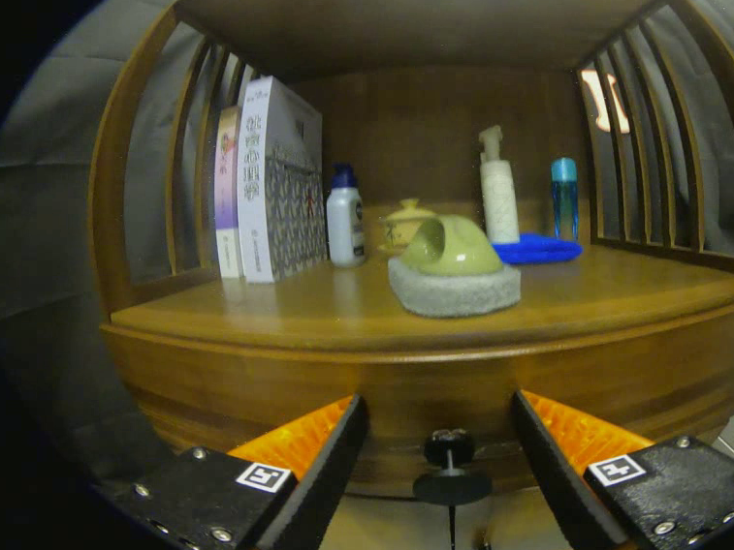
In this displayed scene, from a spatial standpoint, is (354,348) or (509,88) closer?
(354,348)

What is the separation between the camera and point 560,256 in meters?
0.285

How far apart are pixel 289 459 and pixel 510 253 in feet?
0.964

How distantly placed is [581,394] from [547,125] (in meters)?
0.479

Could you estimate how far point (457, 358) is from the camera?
5.28 inches

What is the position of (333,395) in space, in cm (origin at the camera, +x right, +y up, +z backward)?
(-2.0, -6.9, -14.9)

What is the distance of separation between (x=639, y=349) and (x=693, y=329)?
4.5 cm

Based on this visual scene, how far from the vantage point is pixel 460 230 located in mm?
197

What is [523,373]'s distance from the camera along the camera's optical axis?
12.8 cm

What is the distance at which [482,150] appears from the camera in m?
0.431

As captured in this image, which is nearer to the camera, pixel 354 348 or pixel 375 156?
pixel 354 348

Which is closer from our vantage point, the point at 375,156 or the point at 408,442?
the point at 408,442

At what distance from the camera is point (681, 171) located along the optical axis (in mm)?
188

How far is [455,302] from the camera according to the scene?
0.169 metres

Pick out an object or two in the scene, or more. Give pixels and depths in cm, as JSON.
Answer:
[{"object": "white pump bottle", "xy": [498, 194], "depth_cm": 36.2}, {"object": "yellow lidded pot", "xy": [407, 219], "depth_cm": 35.6}, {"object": "blue cloth", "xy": [540, 250], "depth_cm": 29.7}, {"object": "blue bottle", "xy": [563, 194], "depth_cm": 33.3}]

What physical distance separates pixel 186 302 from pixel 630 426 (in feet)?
1.139

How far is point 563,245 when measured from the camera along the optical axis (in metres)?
0.288

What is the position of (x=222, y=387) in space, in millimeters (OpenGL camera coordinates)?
(-90, -76, -166)
